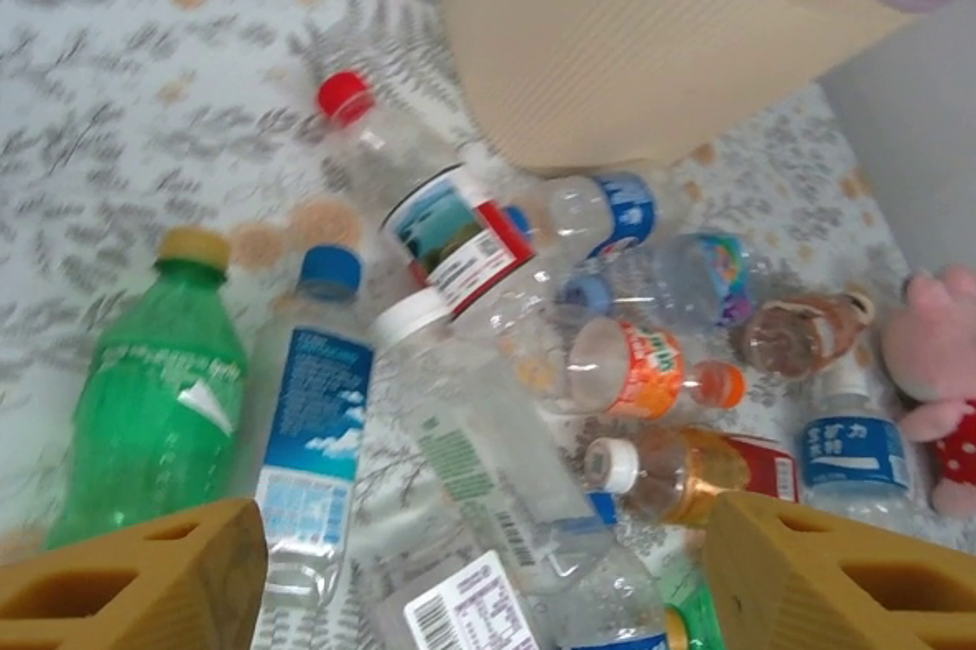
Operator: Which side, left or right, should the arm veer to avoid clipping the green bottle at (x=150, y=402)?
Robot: right
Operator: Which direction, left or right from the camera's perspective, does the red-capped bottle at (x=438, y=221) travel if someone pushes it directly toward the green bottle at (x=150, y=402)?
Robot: left
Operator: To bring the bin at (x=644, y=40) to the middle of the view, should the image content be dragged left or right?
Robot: left
